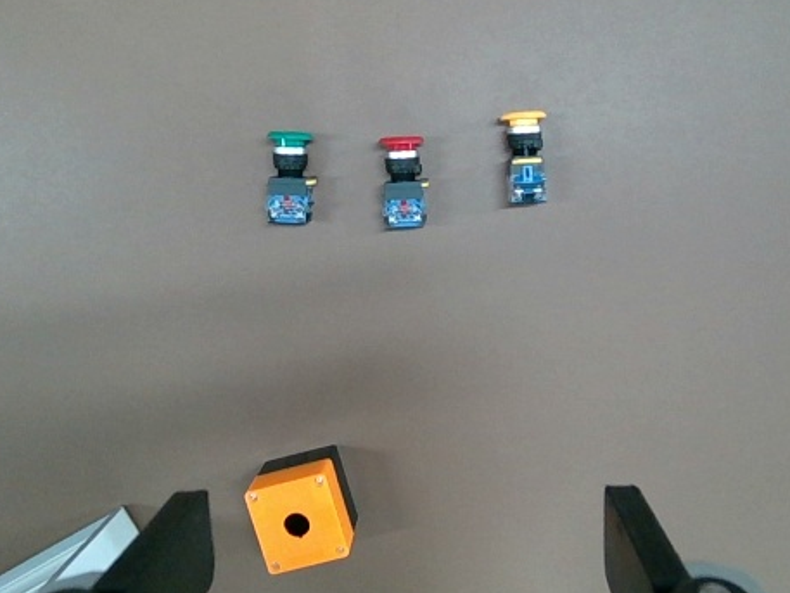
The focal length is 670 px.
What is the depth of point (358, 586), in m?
0.639
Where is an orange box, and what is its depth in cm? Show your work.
Pixel: (299, 503)
Edges: (286, 456), (317, 564)
Apparent size = √((317 - 286)² + (564 - 456)²) = 112 px
Actual size ≈ 9.7 cm
Distance = focal length × actual size / apparent size = 670 × 9.7 / 112 = 58.0 cm
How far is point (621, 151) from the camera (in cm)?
58.9
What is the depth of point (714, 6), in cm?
57.4
